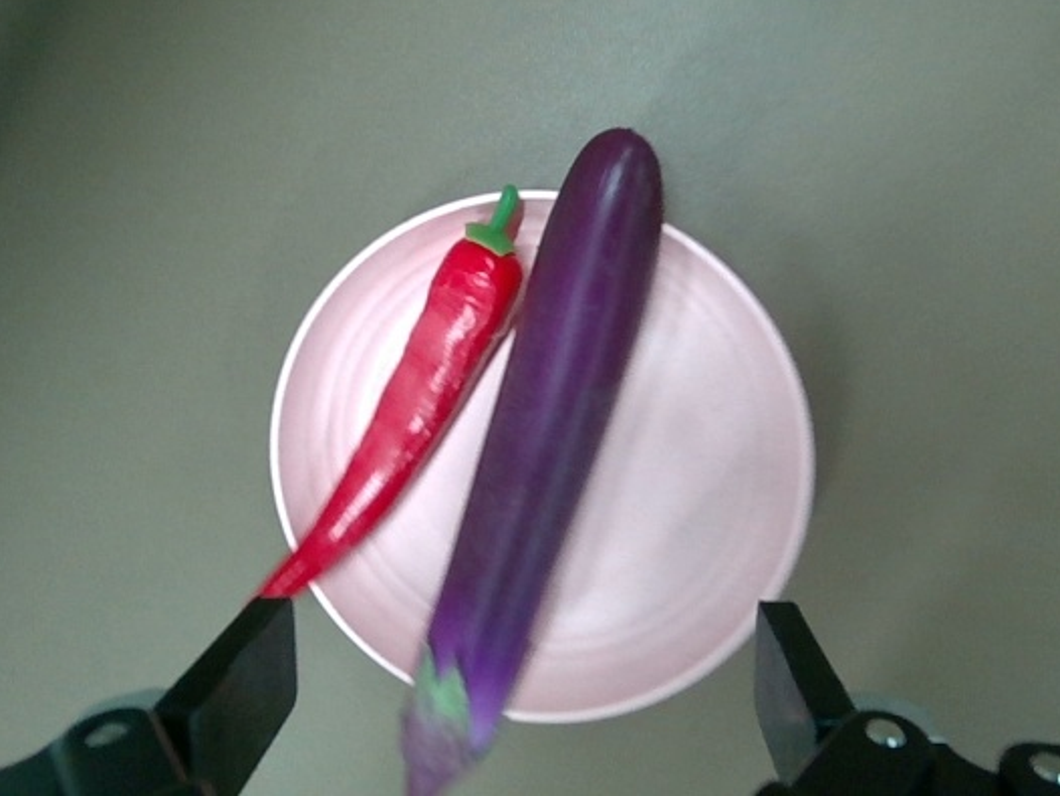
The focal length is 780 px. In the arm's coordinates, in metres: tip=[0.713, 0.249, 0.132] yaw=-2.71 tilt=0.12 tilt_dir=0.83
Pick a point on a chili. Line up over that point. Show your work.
Chili: at (422, 402)
Spot straight below the gripper: (579, 471)
Error right in the picture ≈ -0.059 m
Error up in the picture ≈ 0.018 m
Picture right, in the arm's axes = (cos(yaw), sin(yaw)) = (cos(-2.71), sin(-2.71)) = (-0.908, -0.418)
Picture up, in the arm's axes = (-sin(yaw), cos(yaw)) = (0.418, -0.908)
Move = error right × picture right + error up × picture up = -0.059 × (-0.908, -0.418) + 0.018 × (0.418, -0.908) = (0.061, 0.008) m
Goal = tip + move = (0.713, 0.249) + (0.061, 0.008) = (0.774, 0.257) m
Distance to move = √(0.061² + 0.008²) = 0.062 m
Lined up before moving (within 0.02 m)? 0.062 ≥ 0.02, so no
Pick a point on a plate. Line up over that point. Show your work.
Plate: at (714, 456)
Spot straight below the gripper: (579, 471)
Error right in the picture ≈ 0.047 m
Error up in the picture ≈ -0.008 m
Picture right, in the arm's axes = (cos(yaw), sin(yaw)) = (cos(-2.71), sin(-2.71)) = (-0.908, -0.418)
Picture up, in the arm's axes = (-sin(yaw), cos(yaw)) = (0.418, -0.908)
Move = error right × picture right + error up × picture up = 0.047 × (-0.908, -0.418) + (-0.008) × (0.418, -0.908) = (-0.046, -0.012) m
Goal = tip + move = (0.713, 0.249) + (-0.046, -0.012) = (0.667, 0.237) m
Distance to move = √((-0.046)² + (-0.012)²) = 0.048 m
Lined up before moving (within 0.02 m)? 0.048 ≥ 0.02, so no
